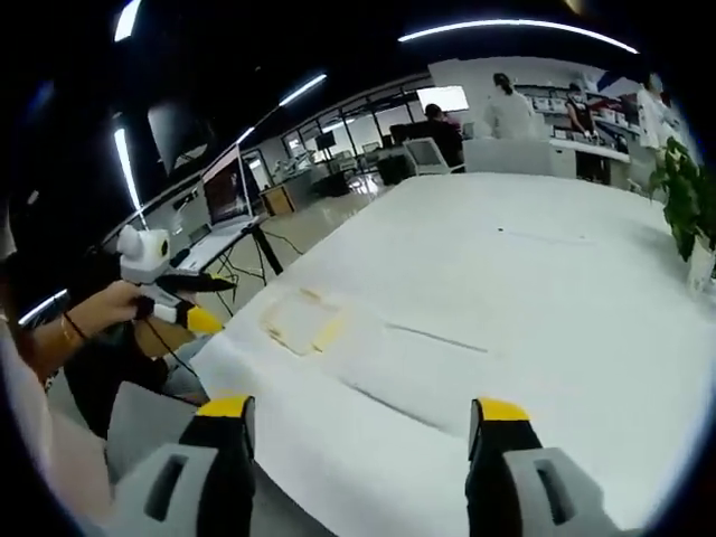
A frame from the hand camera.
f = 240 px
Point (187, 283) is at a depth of 29.7 cm.
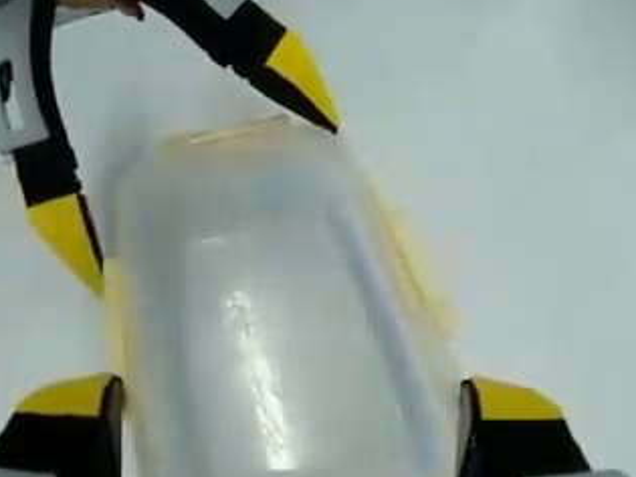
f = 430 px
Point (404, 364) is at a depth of 18.3 cm.
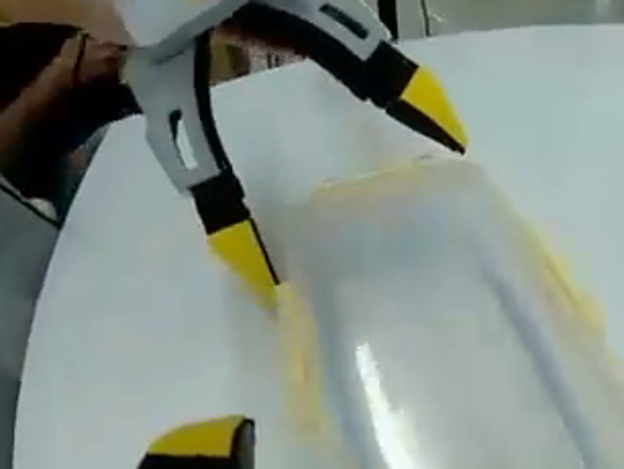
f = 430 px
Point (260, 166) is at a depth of 37.5 cm.
